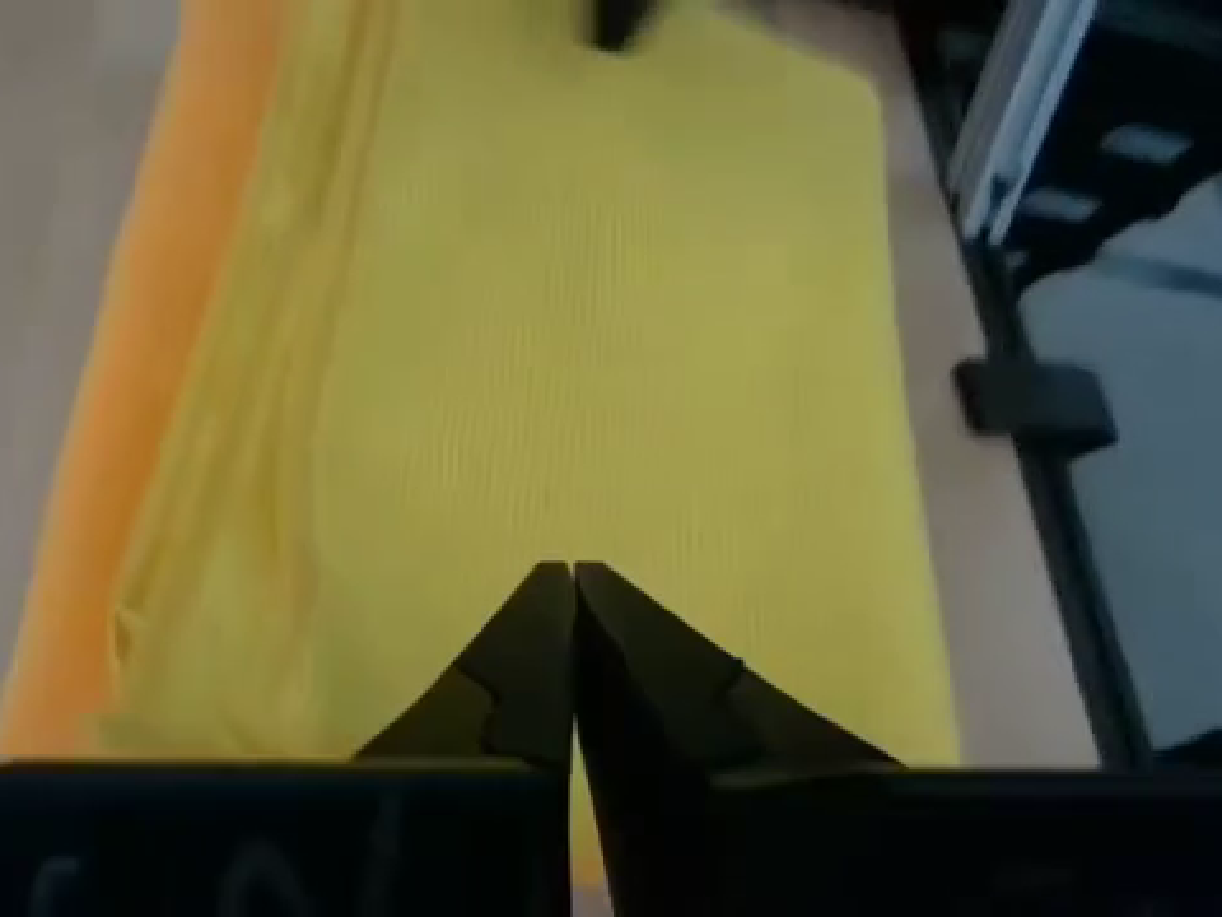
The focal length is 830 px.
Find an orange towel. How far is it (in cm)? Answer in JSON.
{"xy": [222, 72], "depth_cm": 21.3}
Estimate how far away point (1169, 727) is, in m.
0.231
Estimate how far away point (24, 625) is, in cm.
16.0
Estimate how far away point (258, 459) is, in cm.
17.8
